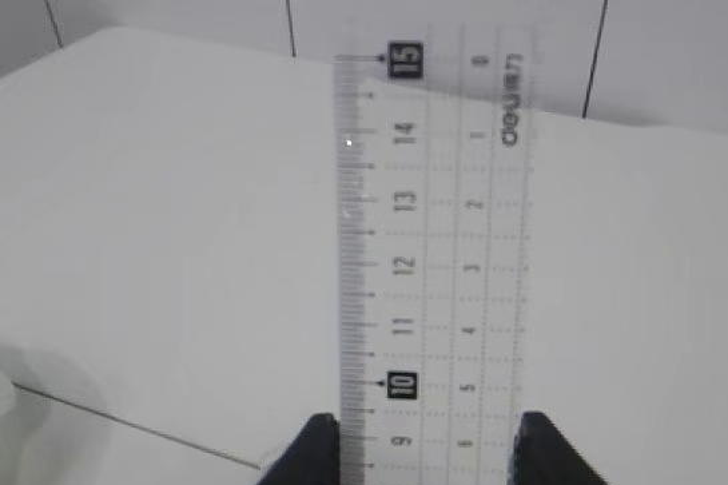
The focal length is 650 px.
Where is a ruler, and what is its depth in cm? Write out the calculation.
Position in the image: (434, 132)
Edge pixels: (341, 331), (522, 336)
Size in pixels = √((522 − 341)² + (336 − 331)²) = 181 px
Real size ≈ 3.2 cm
Distance = focal length × real size ÷ size in pixels = 650 × 3.2 ÷ 181 = 11.5 cm
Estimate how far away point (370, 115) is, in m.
0.107
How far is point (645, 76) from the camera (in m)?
0.774
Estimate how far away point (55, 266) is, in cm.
55.5
